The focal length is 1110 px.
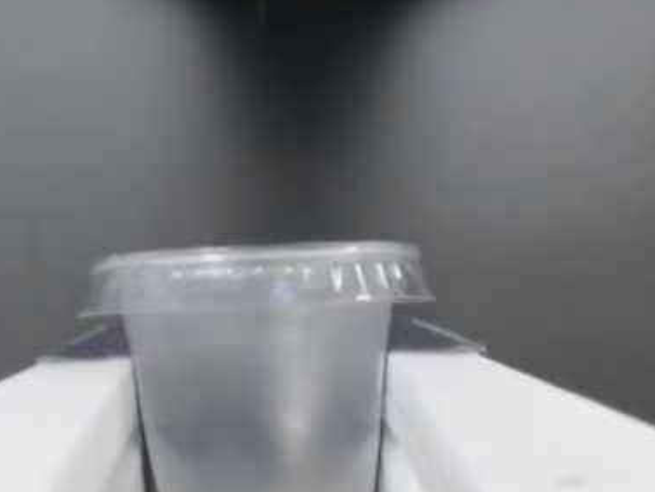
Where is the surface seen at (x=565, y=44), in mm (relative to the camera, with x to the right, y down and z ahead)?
(96, -82, 457)

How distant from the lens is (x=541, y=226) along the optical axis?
36.6 centimetres

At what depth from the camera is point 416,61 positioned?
44.3 centimetres

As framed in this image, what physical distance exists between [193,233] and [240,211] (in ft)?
0.062

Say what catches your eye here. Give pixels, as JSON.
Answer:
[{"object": "lid", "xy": [259, 277]}, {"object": "cup", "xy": [259, 412]}]

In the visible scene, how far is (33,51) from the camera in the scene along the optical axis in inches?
17.22

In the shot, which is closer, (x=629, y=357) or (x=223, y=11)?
(x=629, y=357)

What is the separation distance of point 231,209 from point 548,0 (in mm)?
194

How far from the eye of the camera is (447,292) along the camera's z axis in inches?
13.38

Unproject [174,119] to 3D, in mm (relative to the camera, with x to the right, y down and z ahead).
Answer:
(-56, -47, 406)

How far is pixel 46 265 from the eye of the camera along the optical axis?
342mm

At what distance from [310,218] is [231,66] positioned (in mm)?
99

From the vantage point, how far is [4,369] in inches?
12.10

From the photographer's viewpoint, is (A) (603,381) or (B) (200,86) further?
(B) (200,86)

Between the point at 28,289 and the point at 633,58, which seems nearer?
the point at 28,289

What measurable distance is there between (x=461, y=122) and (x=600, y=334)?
11.4 centimetres

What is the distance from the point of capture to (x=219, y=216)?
364mm

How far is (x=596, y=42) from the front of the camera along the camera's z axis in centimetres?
45.8
